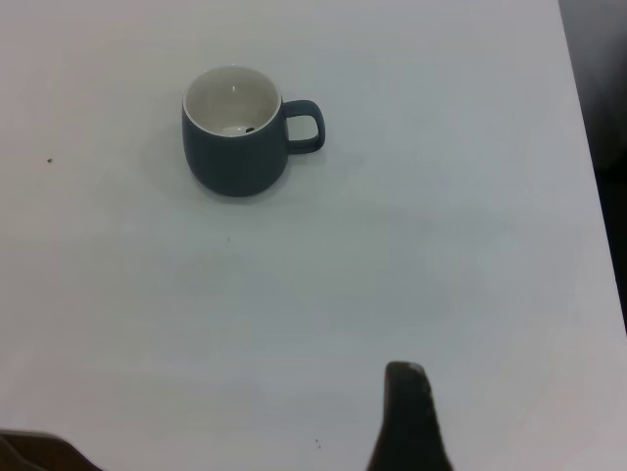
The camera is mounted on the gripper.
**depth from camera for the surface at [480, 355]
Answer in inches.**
Around 19.1 inches.

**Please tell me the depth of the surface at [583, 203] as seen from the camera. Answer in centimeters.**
Around 56.2 centimeters.

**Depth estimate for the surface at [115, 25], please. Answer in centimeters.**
Around 65.0 centimeters.

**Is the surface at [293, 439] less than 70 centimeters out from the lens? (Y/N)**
Y.

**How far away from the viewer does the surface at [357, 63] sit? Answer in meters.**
Around 0.638 meters.

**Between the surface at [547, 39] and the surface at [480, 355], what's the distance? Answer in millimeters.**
Around 387 millimeters.

